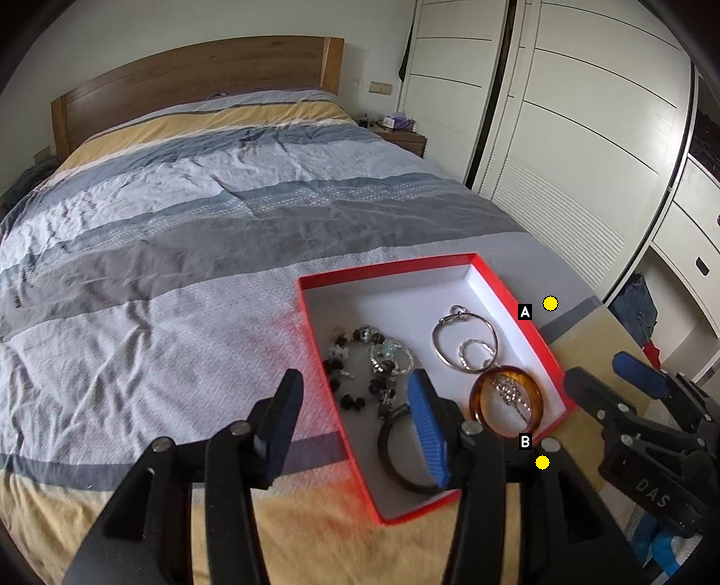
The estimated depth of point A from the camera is 32 centimetres.
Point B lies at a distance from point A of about 34 centimetres.
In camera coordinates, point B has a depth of 6 centimetres.
